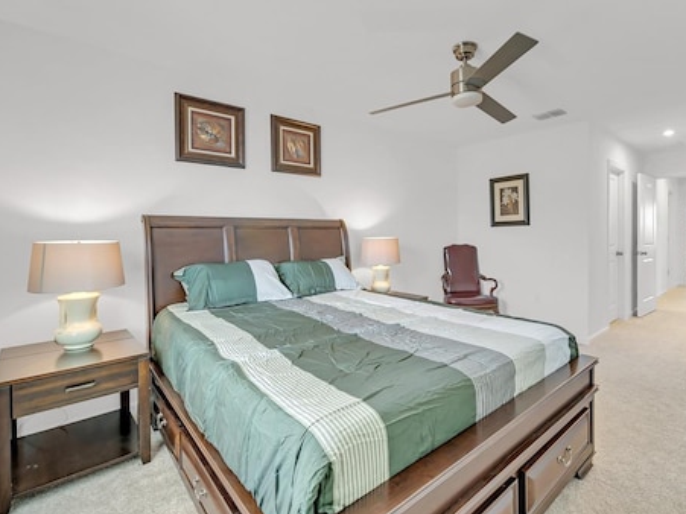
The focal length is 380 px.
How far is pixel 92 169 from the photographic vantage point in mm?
2886

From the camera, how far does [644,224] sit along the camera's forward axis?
518 centimetres

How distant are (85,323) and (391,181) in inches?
129

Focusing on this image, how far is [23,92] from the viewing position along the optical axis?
2.67 metres

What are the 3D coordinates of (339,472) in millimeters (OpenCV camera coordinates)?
(3, 581, 1070)

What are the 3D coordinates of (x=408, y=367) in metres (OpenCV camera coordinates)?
(0.28, 0.45, 1.54)

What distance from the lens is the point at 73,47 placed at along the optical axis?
9.20 ft

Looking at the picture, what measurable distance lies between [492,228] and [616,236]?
5.53ft

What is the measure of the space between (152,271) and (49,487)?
134 cm

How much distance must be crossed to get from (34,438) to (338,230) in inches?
104

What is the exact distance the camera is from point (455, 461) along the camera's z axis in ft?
4.06

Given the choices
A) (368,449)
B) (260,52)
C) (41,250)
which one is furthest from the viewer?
(260,52)

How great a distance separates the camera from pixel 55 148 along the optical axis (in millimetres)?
2767

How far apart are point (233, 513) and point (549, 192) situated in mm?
4473

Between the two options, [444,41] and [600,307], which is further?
[600,307]

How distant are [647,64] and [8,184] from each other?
14.7 feet

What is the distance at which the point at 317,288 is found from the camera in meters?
3.33

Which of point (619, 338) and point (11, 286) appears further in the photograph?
point (619, 338)

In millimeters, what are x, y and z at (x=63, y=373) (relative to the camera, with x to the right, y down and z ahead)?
(-1389, 582, 2198)

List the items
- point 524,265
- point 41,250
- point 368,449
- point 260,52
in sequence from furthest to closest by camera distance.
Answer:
point 524,265, point 260,52, point 41,250, point 368,449

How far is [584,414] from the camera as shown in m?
1.88

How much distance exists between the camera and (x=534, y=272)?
15.0 feet

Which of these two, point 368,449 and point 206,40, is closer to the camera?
point 368,449
